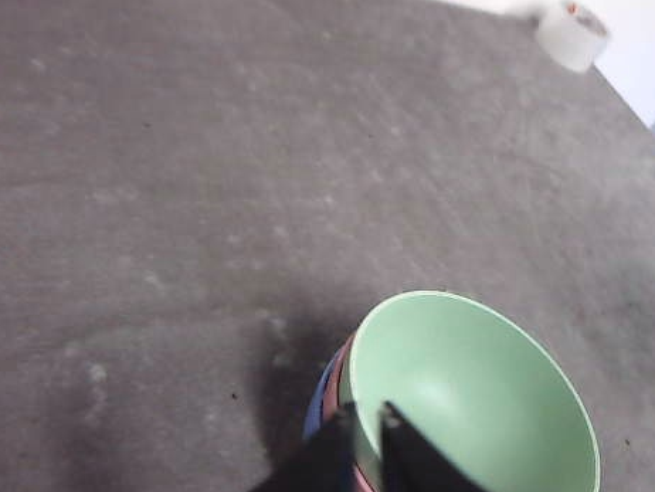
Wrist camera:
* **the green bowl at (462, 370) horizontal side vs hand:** Right.
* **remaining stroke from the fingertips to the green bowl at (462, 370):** 25.8 cm.
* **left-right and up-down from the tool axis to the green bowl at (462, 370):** 6.1 cm to the right and 12.2 cm down.
